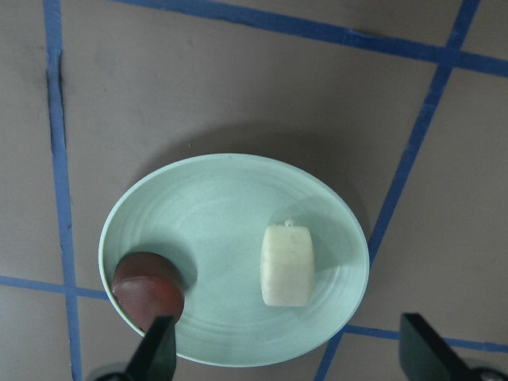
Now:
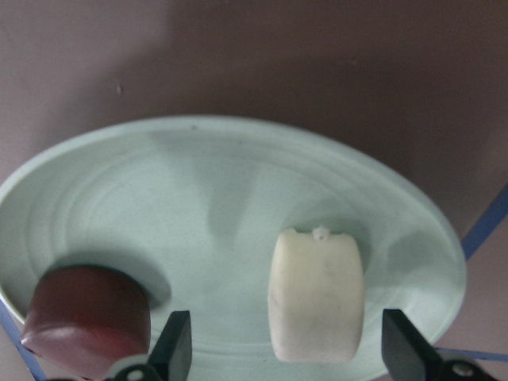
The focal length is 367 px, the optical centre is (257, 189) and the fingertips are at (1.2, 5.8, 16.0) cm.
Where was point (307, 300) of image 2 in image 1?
[282, 255]
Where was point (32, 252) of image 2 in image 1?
[121, 239]
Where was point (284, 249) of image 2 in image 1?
[269, 231]
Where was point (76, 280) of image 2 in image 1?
[144, 258]
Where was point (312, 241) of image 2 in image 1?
[284, 227]
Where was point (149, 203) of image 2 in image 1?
[194, 209]
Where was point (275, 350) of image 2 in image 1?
[263, 294]
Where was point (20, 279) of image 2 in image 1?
[110, 257]
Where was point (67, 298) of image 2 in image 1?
[140, 265]
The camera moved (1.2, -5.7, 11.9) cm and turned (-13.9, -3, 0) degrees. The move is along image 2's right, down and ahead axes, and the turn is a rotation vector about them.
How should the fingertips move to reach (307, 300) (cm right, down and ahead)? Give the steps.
Same point in image 1: (282, 255)
Lens distortion: small
Corrected for the turn = (282, 255) rotated by (13.9, 3, 0) degrees = (301, 165)
Parallax in y = 165 − 300 = -135 px
Pixels from centre = 165 − 189 = -24 px
Depth = (focal length × move down − pixels from centre × move ahead) ÷ parallax = (367 × (-5.7) − (-24) × 11.9) ÷ (-135) = (-2091.9 − (-285.6)) ÷ (-135) = -1806.3 ÷ (-135) = 13.4 cm
Right of the camera = (x − centre x) × depth ÷ focal length = (307 − 257) × 13.4 ÷ 367 = 1.8 cm
Down from the camera = (y − centre y) × depth ÷ focal length = (300 − 189) × 13.4 ÷ 367 = 4.1 cm
Offset = (right, down, depth) − fingertips = (1.8, 4.1, 13.4) − (1.2, 5.8, 16.0) = (0.6, -1.7, -2.6) cm
Between the fingers? no
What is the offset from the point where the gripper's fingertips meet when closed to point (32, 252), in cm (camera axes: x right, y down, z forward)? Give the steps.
Same point in image 1: (121, 239)
Lens distortion: small
Corrected for the turn = (121, 239) rotated by (13.9, 3, 0) degrees = (143, 149)
Parallax in x = 143 − 32 = 111 px
Pixels from centre = 143 − 257 = -114 px
Depth = (focal length × move right − pixels from centre × move ahead) ÷ parallax = (367 × 1.2 − (-114) × 11.9) ÷ 111 = (440.4 − (-1356.6)) ÷ 111 = 1797 ÷ 111 = 16.2 cm
Right of the camera = (x − centre x) × depth ÷ focal length = (32 − 257) × 16.2 ÷ 367 = -9.9 cm
Down from the camera = (y − centre y) × depth ÷ focal length = (252 − 189) × 16.2 ÷ 367 = 2.8 cm
Offset = (right, down, depth) − fingertips = (-9.9, 2.8, 16.2) − (1.2, 5.8, 16.0) = (-11.1, -3.0, 0.2) cm
Between the fingers? no
